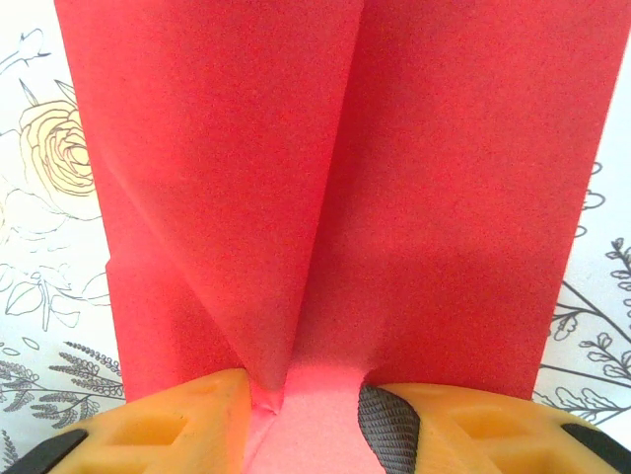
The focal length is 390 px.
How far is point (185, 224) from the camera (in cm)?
7.9
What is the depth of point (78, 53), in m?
0.07
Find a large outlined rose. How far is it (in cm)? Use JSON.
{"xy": [57, 170], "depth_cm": 8.4}
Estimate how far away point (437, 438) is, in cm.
6.3
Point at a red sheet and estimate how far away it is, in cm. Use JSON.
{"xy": [426, 276], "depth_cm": 7.2}
